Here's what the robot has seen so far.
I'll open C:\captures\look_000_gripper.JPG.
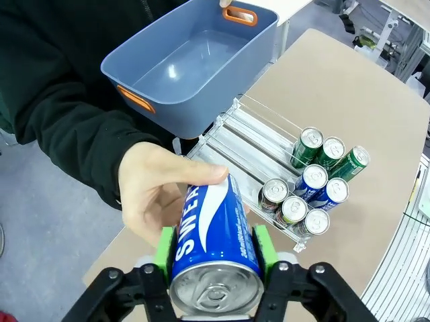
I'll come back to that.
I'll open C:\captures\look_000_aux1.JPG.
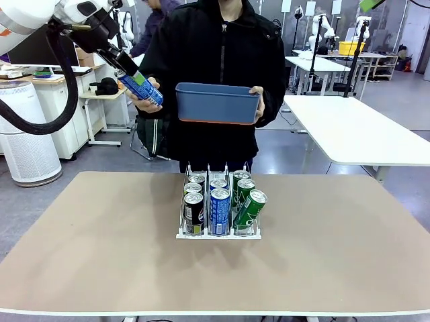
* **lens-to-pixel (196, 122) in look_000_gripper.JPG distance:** 0.34 metres
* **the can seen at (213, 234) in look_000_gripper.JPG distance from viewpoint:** 0.12 metres
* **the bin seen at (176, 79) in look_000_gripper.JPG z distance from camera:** 0.43 metres
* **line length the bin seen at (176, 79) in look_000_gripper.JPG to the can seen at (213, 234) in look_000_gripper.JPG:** 0.37 metres
